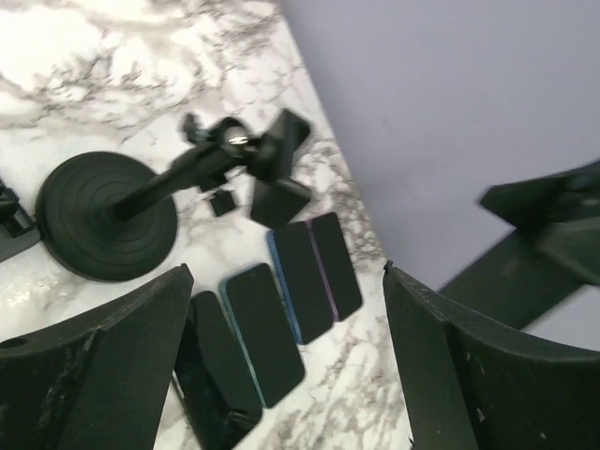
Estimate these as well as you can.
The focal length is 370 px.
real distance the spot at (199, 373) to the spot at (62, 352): 289 millimetres
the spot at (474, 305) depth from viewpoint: 185 millimetres
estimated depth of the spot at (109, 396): 87 millimetres
